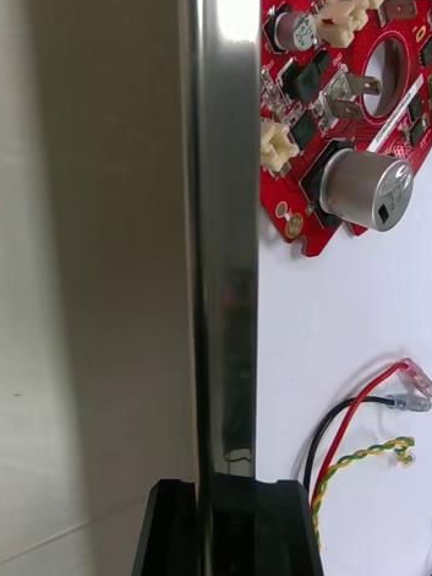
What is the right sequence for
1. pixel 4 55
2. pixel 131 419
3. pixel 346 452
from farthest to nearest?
pixel 346 452
pixel 131 419
pixel 4 55

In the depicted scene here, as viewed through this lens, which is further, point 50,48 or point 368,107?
point 368,107

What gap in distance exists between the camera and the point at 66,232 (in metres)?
0.103

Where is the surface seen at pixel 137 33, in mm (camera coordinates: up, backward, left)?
(53, -98, 16)

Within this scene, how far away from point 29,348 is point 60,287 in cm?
1.5

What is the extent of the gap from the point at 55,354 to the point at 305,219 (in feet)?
0.260

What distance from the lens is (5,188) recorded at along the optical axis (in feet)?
0.309

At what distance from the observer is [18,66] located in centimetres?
8.8

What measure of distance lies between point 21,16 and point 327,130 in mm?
86

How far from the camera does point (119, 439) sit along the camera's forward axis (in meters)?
0.128

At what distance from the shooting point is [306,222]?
144 millimetres

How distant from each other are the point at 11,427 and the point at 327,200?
0.103 meters

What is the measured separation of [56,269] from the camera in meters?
0.105

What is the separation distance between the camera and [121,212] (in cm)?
10.9

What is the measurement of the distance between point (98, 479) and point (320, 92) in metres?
0.120

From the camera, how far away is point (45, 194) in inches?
3.88

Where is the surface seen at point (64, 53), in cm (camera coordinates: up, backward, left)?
(4.5, -9.0, 2.9)

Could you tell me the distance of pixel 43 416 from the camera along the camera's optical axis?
0.114 metres

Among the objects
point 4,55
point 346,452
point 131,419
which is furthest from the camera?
point 346,452

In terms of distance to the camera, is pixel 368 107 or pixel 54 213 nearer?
pixel 54 213

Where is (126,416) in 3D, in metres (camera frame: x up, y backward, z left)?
(-0.033, -0.127, 0.023)

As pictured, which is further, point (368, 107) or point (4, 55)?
point (368, 107)
